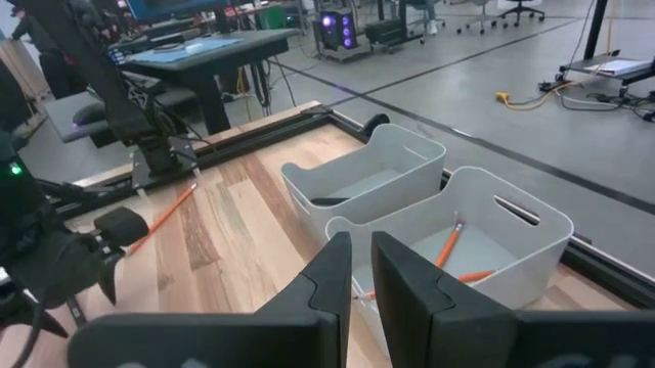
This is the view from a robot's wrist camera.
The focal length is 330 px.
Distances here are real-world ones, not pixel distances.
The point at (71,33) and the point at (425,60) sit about 425cm from each other.
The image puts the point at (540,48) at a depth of 378cm.
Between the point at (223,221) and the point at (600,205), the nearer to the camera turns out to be the point at (223,221).
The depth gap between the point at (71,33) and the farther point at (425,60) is 370cm.
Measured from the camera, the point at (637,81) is 249cm away.
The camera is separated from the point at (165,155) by 64cm.
